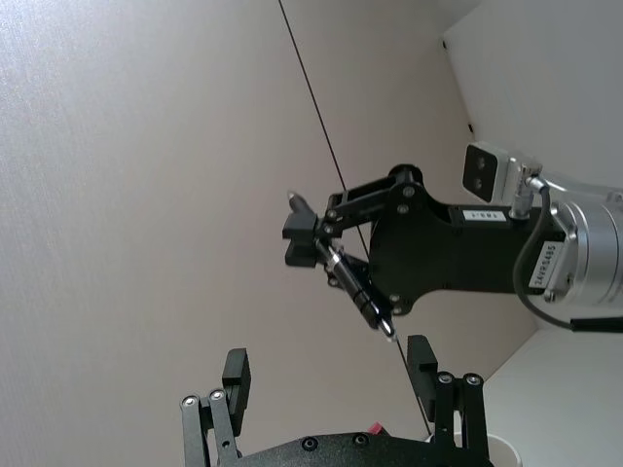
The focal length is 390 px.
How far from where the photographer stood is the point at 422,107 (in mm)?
725

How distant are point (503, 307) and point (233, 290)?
21.86 inches

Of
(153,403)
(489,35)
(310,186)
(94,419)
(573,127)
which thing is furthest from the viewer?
(489,35)

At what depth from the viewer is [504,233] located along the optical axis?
0.203 m

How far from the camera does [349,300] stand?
20.02 inches

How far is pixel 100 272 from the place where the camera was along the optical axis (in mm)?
342

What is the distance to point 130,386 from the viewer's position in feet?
1.096

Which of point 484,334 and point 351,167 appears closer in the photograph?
point 351,167

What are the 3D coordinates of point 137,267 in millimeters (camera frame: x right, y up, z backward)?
(-166, -37, -362)

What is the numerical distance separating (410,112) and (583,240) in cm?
54.9

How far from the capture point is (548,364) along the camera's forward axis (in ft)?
2.059

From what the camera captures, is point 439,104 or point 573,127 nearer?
point 573,127

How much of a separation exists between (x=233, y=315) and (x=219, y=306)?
1.8cm

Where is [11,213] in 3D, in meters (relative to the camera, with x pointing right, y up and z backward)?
(-0.249, 0.012, -0.313)

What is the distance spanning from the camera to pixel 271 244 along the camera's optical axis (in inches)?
18.04

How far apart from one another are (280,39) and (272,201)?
25.1 cm

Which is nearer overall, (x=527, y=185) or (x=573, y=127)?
(x=527, y=185)

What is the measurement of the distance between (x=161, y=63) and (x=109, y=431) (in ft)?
1.214

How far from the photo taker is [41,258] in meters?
0.318

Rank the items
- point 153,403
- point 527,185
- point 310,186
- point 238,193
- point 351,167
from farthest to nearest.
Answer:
point 351,167
point 310,186
point 238,193
point 153,403
point 527,185

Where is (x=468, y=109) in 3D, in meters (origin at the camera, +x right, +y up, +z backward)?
(0.329, 0.250, -0.806)

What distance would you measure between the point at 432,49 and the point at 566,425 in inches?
27.73

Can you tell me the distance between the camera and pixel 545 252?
0.663 feet
